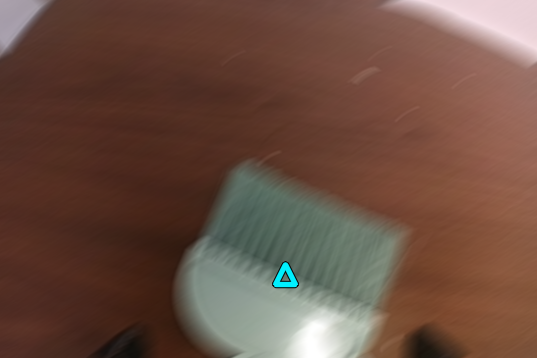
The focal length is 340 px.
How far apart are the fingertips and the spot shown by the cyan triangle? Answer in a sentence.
From the fingertips, the distance to the spot shown by the cyan triangle comes to 0.10 m.
